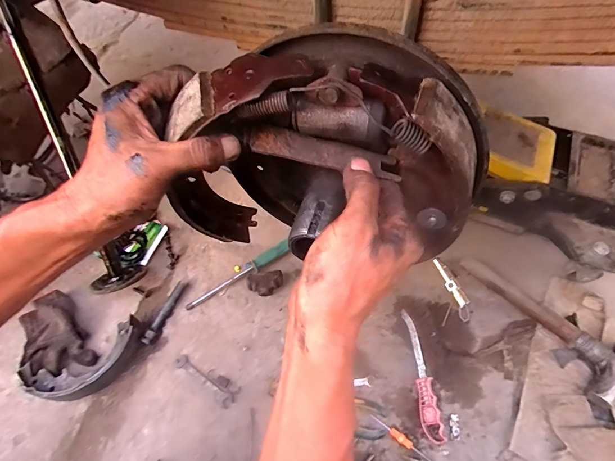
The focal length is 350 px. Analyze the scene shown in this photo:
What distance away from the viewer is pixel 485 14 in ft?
0.85

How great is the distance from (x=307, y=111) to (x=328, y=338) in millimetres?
154

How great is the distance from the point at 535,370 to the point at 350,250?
1.887 ft

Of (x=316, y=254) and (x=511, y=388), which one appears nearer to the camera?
(x=316, y=254)

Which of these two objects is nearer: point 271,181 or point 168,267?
point 271,181

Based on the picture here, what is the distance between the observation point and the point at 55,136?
59.2 centimetres

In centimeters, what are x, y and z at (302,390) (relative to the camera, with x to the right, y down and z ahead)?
(-0.3, 10.1, 21.8)

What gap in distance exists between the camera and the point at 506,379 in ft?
1.95

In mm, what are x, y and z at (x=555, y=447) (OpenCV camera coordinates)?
(381, 334, 534)

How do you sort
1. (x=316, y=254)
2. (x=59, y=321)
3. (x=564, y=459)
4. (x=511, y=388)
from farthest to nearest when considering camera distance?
(x=59, y=321), (x=511, y=388), (x=564, y=459), (x=316, y=254)

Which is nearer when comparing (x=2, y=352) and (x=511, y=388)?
(x=511, y=388)

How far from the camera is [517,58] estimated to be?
0.904ft

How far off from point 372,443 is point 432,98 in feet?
1.79

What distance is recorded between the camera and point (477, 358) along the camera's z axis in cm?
61.8

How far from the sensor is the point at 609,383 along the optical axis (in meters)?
0.55

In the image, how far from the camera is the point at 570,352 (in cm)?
60.6

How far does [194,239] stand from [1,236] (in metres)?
0.53

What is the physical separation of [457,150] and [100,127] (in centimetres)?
23.9

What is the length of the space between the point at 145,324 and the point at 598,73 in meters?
1.27

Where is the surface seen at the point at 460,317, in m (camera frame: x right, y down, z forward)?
(0.288, 0.164, 0.655)

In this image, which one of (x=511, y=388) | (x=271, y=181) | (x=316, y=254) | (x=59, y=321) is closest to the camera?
(x=316, y=254)

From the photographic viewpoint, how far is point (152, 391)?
61.0 cm

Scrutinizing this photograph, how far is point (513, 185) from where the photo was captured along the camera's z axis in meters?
0.63
